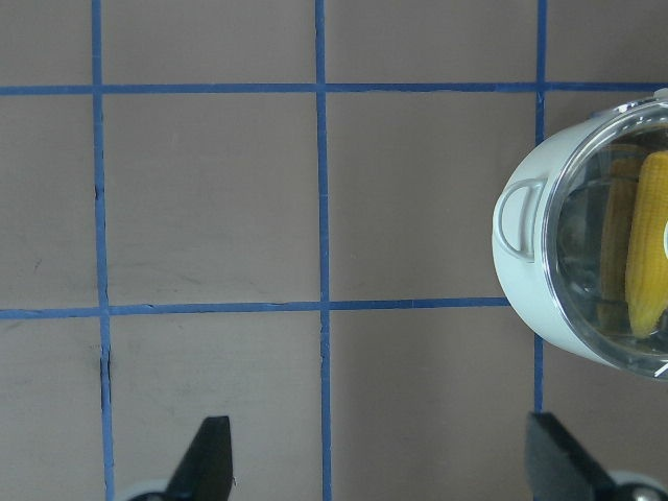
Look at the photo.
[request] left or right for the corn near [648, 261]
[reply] right
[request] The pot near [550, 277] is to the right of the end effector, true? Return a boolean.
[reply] true
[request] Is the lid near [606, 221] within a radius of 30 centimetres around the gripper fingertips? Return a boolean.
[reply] false
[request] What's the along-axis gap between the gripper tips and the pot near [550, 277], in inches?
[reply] 9.7 inches
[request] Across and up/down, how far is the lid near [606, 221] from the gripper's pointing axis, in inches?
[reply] right by 10.7 inches, up by 2.1 inches
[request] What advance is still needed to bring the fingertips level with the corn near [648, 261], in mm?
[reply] 300 millimetres
